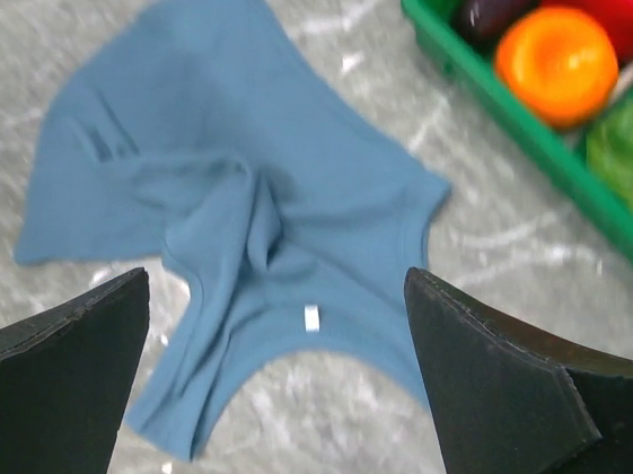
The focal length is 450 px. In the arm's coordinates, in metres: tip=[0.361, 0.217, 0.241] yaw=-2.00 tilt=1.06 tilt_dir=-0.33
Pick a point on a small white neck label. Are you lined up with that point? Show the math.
Small white neck label: pixel (311, 321)
Going straight down, the gripper lands at: (334, 293)
Offset right in the image ~ -0.020 m
Offset up in the image ~ -0.022 m
Image right, in the arm's axes = (cos(yaw), sin(yaw)) = (cos(-2.00), sin(-2.00)) = (-0.416, -0.909)
Image up, in the arm's axes = (-sin(yaw), cos(yaw)) = (0.909, -0.416)
Move = offset right * image right + offset up * image up = -0.020 * (-0.416, -0.909) + (-0.022) * (0.909, -0.416) = (-0.012, 0.027) m
New position = tip + move = (0.361, 0.217) + (-0.012, 0.027) = (0.349, 0.244) m
Length of the move = sqrt((-0.012)**2 + 0.027**2) = 0.030 m
Lined up (within 0.02 m)? 0.030 >= 0.02, so no
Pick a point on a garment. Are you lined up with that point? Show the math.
Garment: pixel (242, 192)
Going straight down, the gripper lands at: (334, 293)
Offset right in the image ~ -0.067 m
Offset up in the image ~ 0.076 m
Image right, in the arm's axes = (cos(yaw), sin(yaw)) = (cos(-2.00), sin(-2.00)) = (-0.416, -0.909)
Image up, in the arm's axes = (-sin(yaw), cos(yaw)) = (0.909, -0.416)
Move = offset right * image right + offset up * image up = -0.067 * (-0.416, -0.909) + 0.076 * (0.909, -0.416) = (0.097, 0.029) m
New position = tip + move = (0.361, 0.217) + (0.097, 0.029) = (0.458, 0.246) m
Length of the move = sqrt(0.097**2 + 0.029**2) = 0.101 m
Lined up (within 0.02 m)? 0.101 >= 0.02, so no
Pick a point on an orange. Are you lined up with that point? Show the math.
Orange: pixel (555, 61)
Going straight down, the gripper lands at: (334, 293)
Offset right in the image ~ 0.163 m
Offset up in the image ~ 0.160 m
Image right, in the arm's axes = (cos(yaw), sin(yaw)) = (cos(-2.00), sin(-2.00)) = (-0.416, -0.909)
Image up, in the arm's axes = (-sin(yaw), cos(yaw)) = (0.909, -0.416)
Move = offset right * image right + offset up * image up = 0.163 * (-0.416, -0.909) + 0.160 * (0.909, -0.416) = (0.078, -0.215) m
New position = tip + move = (0.361, 0.217) + (0.078, -0.215) = (0.439, 0.002) m
Length of the move = sqrt(0.078**2 + (-0.215)**2) = 0.229 m
Lined up (within 0.02 m)? 0.229 >= 0.02, so no
